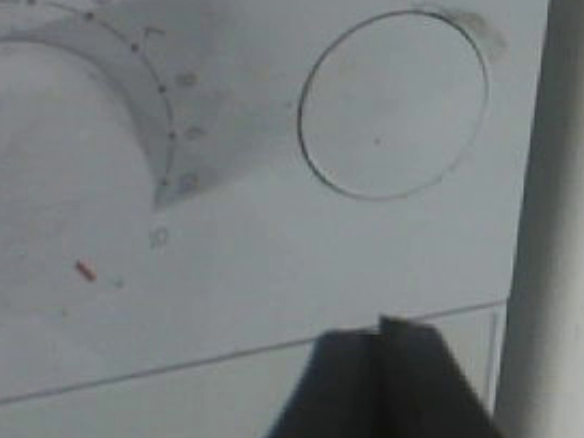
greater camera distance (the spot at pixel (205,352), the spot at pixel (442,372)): the spot at pixel (205,352)
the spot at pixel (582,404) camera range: 23.1cm
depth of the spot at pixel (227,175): 18.3cm
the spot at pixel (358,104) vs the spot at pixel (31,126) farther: the spot at pixel (358,104)
